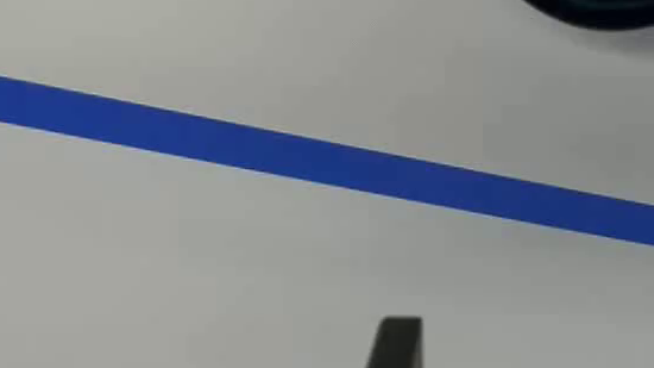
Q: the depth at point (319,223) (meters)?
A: 0.459 m
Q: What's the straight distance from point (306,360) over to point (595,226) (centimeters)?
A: 18.3 cm
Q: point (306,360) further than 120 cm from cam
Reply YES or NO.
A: NO
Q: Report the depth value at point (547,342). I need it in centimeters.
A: 48.0 cm
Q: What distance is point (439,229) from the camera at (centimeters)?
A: 45.2 cm
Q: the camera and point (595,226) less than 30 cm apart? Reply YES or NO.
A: NO
